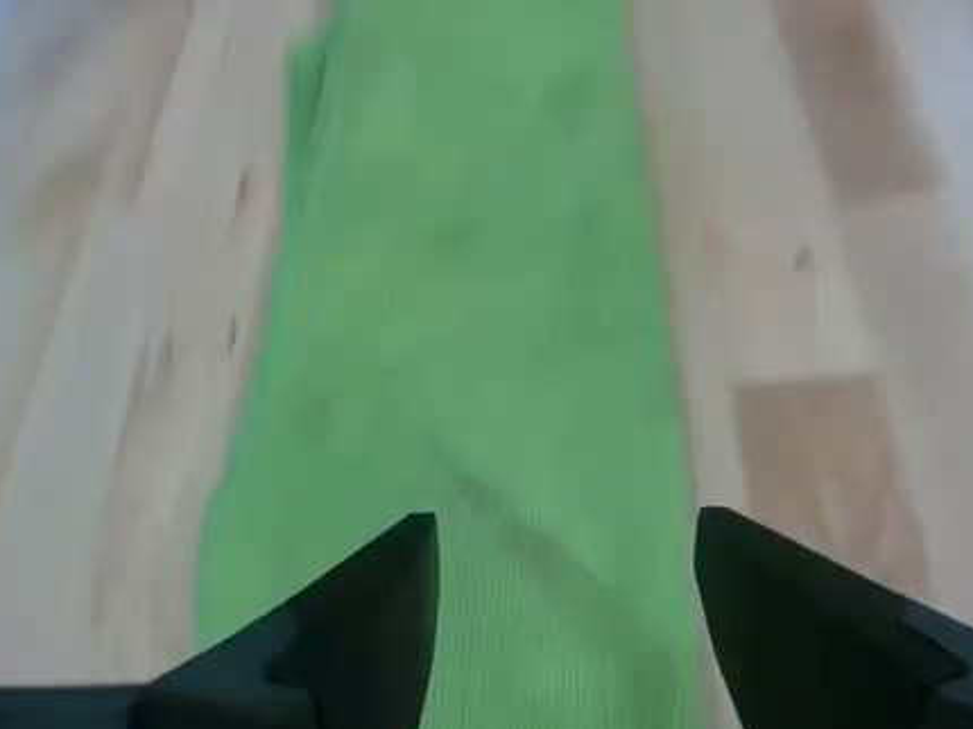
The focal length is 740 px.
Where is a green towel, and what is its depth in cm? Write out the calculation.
Position in the image: (467, 397)
Edges: (245, 407), (679, 407)
Size in pixels = 679 - 245 = 434 px
Physical size ~ 15.3 cm
Distance = focal length * physical size / size in pixels = 740 * 15.3 / 434 = 26.1 cm
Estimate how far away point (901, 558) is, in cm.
20.8
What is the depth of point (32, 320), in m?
0.301
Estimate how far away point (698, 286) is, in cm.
26.1
